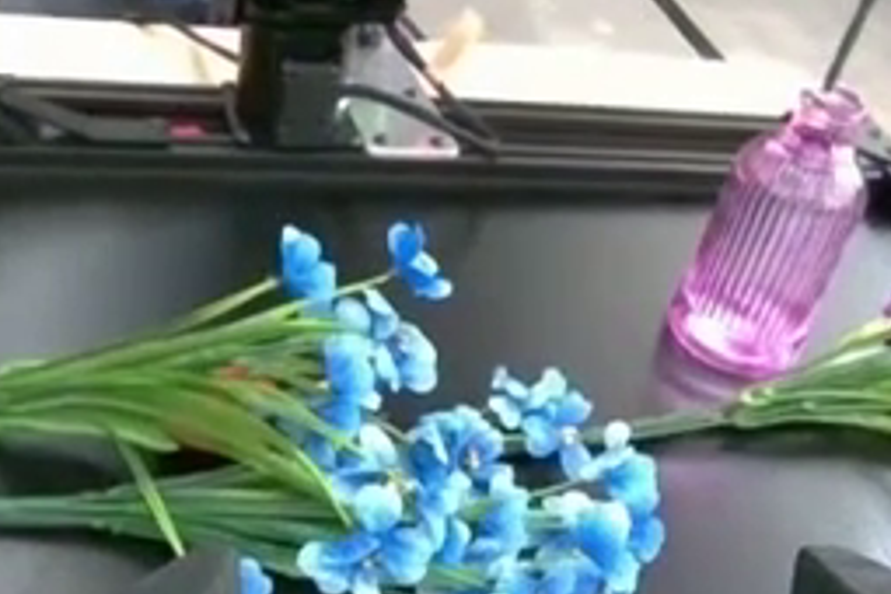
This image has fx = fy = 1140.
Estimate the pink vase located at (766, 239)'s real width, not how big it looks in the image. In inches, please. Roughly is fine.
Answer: 2
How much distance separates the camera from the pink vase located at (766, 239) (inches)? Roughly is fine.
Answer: 19
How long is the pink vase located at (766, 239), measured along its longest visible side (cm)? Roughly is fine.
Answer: 13
